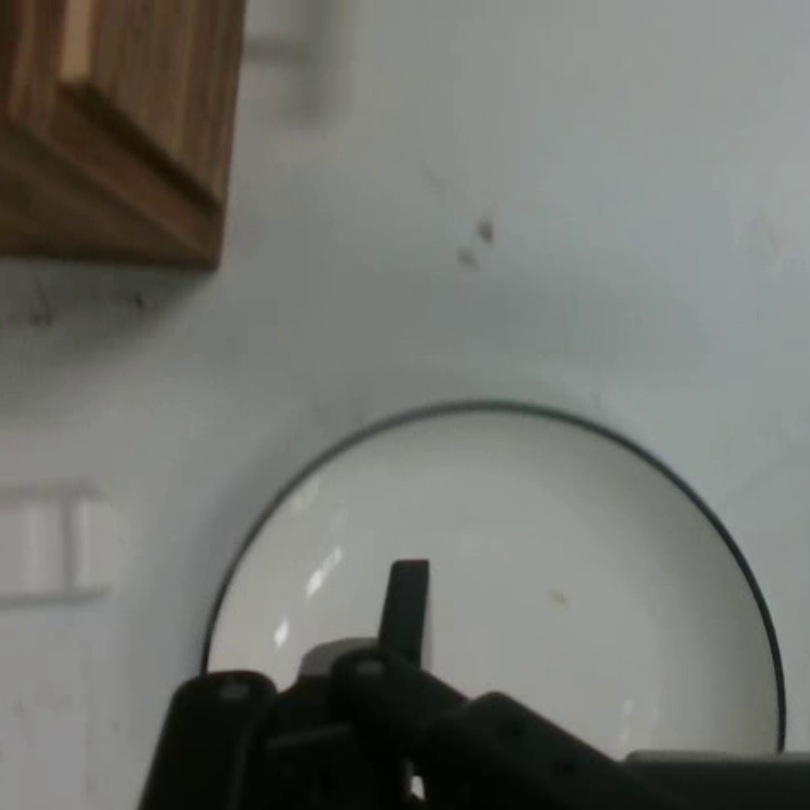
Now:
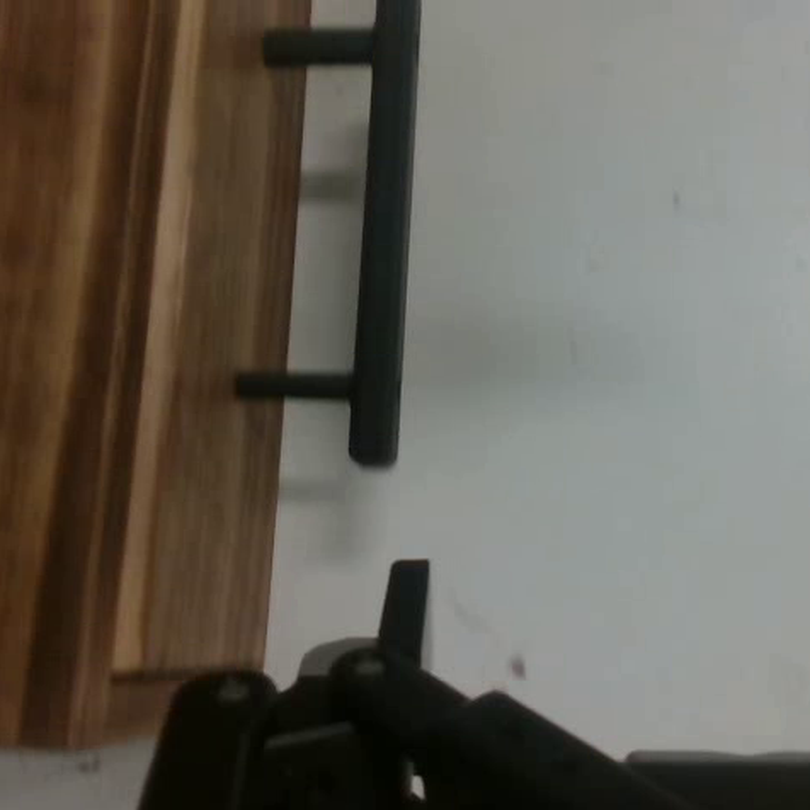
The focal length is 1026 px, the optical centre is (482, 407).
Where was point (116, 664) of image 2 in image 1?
[62, 71]
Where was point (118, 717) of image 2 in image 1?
[64, 127]
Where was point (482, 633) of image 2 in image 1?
[448, 199]
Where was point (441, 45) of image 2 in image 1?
out of view
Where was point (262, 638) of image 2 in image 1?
[223, 184]
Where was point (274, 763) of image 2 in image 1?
on the gripper
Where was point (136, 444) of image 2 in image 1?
out of view
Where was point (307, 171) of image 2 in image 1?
out of view
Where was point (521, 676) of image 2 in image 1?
[486, 241]
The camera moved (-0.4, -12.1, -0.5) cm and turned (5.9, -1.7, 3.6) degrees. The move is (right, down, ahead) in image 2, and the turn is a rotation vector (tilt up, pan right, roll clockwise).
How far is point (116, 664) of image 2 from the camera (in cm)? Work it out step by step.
In image 1: (62, 71)
Lens distortion: small
Without the rotation = (62, 71) rotated by (-5.9, 1.7, -3.6) degrees = (91, 212)
Shift in y = 212 - 664 = -452 px
Pixels from centre = 212 - 407 = -195 px
Depth = (focal length * move down - pixels from centre * move ahead) / shift = (1026 * (-12.1) - (-195) * (-0.5)) / (-452) = (-12414.6 - 97.5) / (-452) = -12512.1 / (-452) = 27.7 cm
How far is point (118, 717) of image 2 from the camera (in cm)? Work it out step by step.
In image 1: (64, 127)
Lens distortion: small
Without the rotation = (64, 127) rotated by (-5.9, 1.7, -3.6) degrees = (94, 265)
Shift in y = 265 - 717 = -452 px
Pixels from centre = 265 - 407 = -142 px
Depth = (focal length * move down - pixels from centre * move ahead) / shift = (1026 * (-12.1) - (-142) * (-0.5)) / (-452) = (-12414.6 - 71) / (-452) = -12485.6 / (-452) = 27.6 cm
